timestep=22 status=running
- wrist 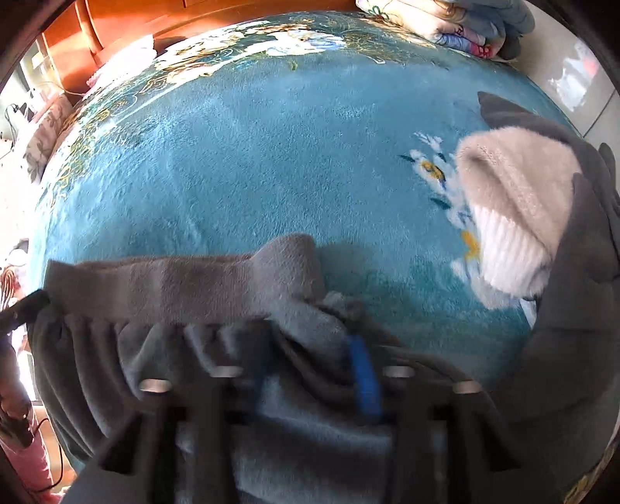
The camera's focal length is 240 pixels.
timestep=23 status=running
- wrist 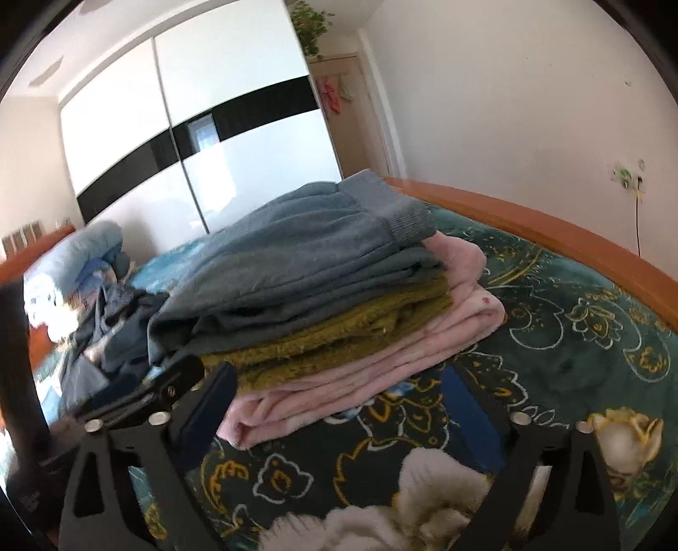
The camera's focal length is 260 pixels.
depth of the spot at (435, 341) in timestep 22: 0.162 meters
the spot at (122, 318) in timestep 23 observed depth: 0.396 meters
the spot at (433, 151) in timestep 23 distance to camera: 2.246 meters
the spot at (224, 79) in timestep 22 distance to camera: 0.338 meters
